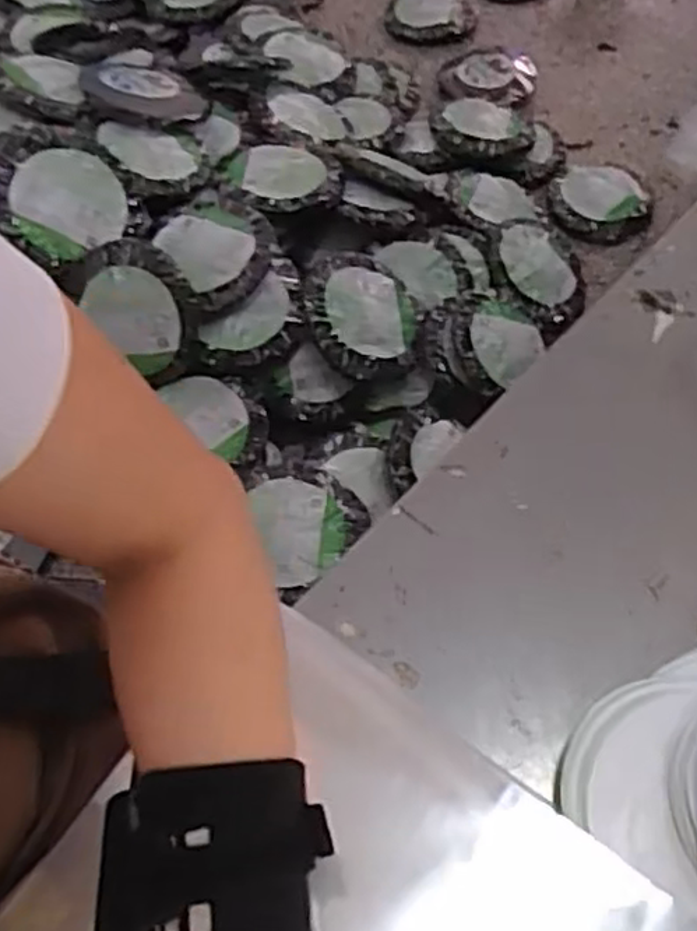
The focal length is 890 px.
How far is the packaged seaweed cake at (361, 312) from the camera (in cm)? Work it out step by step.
Opposite edges: (361, 257), (361, 381)
True size ~ 18.9 cm
Size in pixels = 381 - 257 = 124 px
Depth = focal length * true size / size in pixels = 890 * 18.9 / 124 = 135.7 cm
